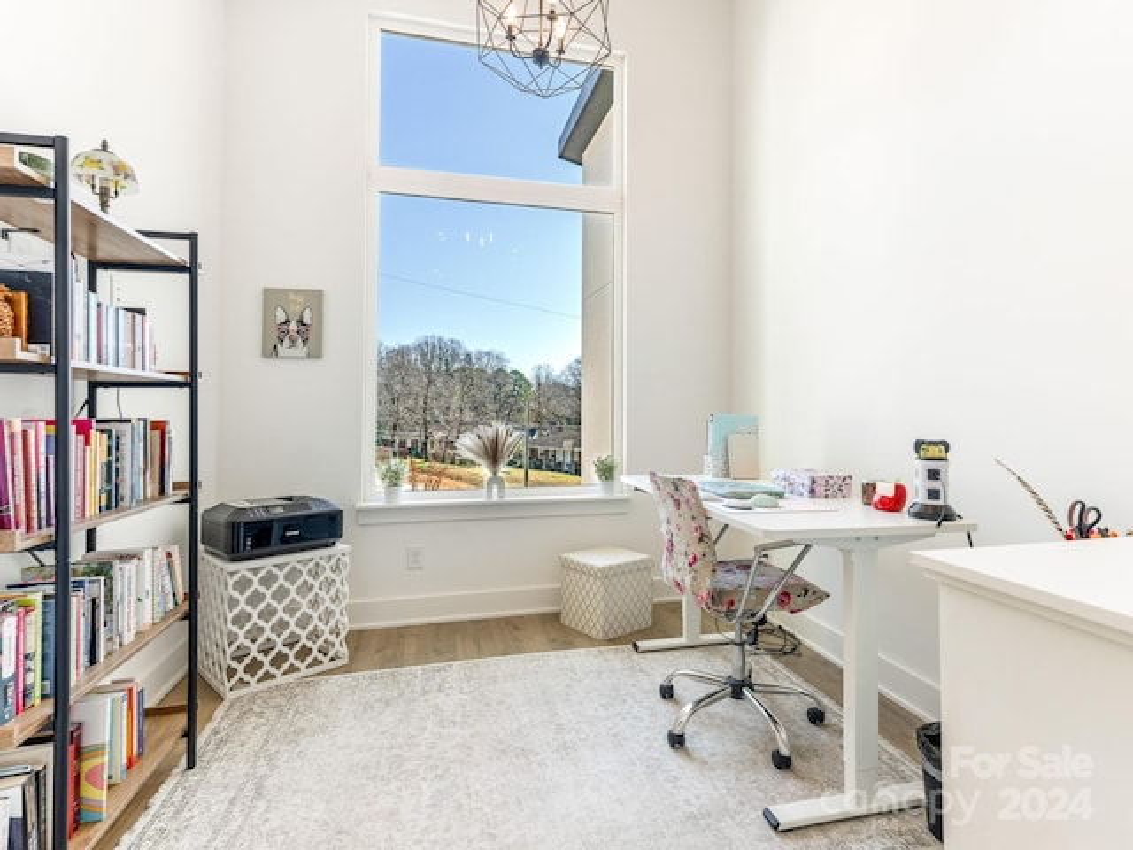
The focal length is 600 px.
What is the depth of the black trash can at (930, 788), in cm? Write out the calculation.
Edge pixels: (932, 721), (936, 840)
Physical size ≈ 30.6 cm
Apparent size = sqrt((936 - 932)^2 + (840 - 721)^2) = 119 px
Depth = focal length * physical size / apparent size = 600 * 30.6 / 119 = 154.3 cm
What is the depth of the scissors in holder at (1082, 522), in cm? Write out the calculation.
Edge pixels: (1081, 500), (1081, 539)
Physical size ≈ 9.6 cm
Apparent size = 539 - 500 = 39 px
Depth = focal length * physical size / apparent size = 600 * 9.6 / 39 = 147.7 cm
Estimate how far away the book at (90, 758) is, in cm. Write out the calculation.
Edge pixels: (90, 693), (90, 823)
Physical size ≈ 31.5 cm
Apparent size = 823 - 693 = 130 px
Depth = focal length * physical size / apparent size = 600 * 31.5 / 130 = 145.4 cm
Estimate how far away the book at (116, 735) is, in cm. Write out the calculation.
Edge pixels: (113, 685), (116, 783)
Physical size ≈ 26.0 cm
Apparent size = sqrt((116 - 113)^2 + (783 - 685)^2) = 98 px
Depth = focal length * physical size / apparent size = 600 * 26.0 / 98 = 159.2 cm
